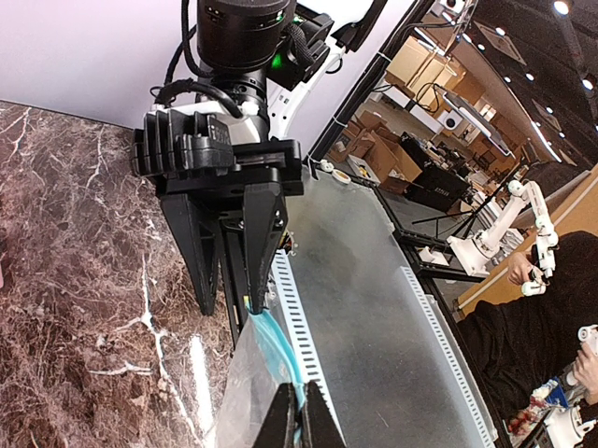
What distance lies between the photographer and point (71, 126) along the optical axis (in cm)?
49.9

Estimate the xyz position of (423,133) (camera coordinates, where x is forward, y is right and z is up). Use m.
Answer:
(3.968, 1.794, 1.238)

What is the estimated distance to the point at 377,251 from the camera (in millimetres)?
739

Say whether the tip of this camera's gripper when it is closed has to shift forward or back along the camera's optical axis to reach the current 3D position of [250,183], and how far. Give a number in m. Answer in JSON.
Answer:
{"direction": "forward", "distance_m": 0.092}

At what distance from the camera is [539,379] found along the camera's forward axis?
70.3 cm

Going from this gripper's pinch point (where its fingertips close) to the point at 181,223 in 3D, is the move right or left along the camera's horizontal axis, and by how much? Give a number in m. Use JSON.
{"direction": "left", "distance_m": 0.068}

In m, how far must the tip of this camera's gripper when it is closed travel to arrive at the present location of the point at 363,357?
0.434

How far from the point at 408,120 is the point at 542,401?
3.953 meters

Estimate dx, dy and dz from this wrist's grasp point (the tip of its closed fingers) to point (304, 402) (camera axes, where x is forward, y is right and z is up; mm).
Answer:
(-8, 1, 2)

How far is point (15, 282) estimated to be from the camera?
0.277 meters

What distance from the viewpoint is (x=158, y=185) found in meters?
0.202

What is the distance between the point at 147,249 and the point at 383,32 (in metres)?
0.666

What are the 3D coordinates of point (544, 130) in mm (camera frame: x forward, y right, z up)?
(4109, 4314, 1624)

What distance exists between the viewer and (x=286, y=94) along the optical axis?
0.464 meters

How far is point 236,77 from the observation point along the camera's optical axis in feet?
0.661

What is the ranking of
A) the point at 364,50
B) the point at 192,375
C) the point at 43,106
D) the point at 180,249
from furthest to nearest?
the point at 364,50 → the point at 43,106 → the point at 192,375 → the point at 180,249

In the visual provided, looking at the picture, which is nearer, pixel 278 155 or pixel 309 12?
pixel 278 155

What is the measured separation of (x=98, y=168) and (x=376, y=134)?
132.21 inches

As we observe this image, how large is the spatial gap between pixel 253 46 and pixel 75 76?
56.1 centimetres

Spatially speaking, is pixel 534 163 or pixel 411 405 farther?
pixel 534 163

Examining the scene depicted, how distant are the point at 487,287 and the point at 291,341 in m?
2.234

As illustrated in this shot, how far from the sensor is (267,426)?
0.067 m

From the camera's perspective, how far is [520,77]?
150.49 inches

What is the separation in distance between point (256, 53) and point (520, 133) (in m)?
5.891

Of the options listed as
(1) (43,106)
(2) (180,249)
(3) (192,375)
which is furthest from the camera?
(1) (43,106)

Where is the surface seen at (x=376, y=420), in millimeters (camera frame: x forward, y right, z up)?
(401, 125, -287)

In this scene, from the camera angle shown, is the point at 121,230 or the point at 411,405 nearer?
the point at 121,230
